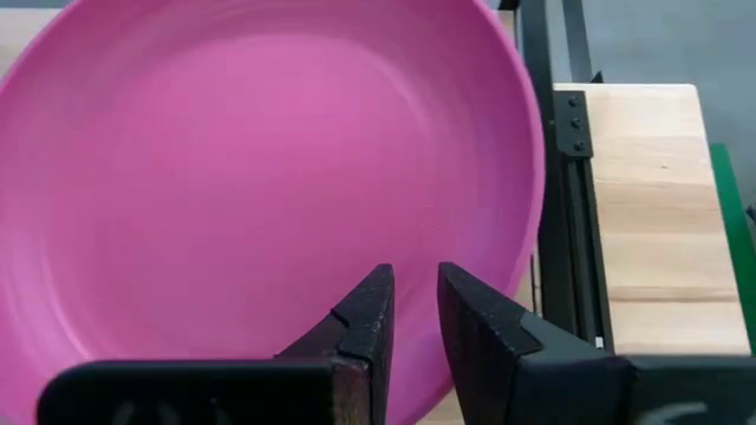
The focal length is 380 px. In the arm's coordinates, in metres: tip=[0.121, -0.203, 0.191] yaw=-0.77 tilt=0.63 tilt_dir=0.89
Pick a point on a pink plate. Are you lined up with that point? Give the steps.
Pink plate: pixel (261, 145)
Going straight down, the gripper lands at: (419, 286)
Offset right in the image ~ -0.067 m
Offset up in the image ~ 0.060 m
Image right, in the arm's axes = (cos(yaw), sin(yaw)) = (cos(-0.77), sin(-0.77)) = (0.718, -0.696)
Image up, in the arm's axes = (-sin(yaw), cos(yaw)) = (0.696, 0.718)
Move = offset right * image right + offset up * image up = -0.067 * (0.718, -0.696) + 0.060 * (0.696, 0.718) = (-0.006, 0.090) m
New position = tip + move = (0.121, -0.203) + (-0.006, 0.090) = (0.115, -0.113) m
Distance to move = sqrt((-0.006)**2 + 0.090**2) = 0.090 m
Lined up (within 0.02 m)? 0.090 >= 0.02, so no
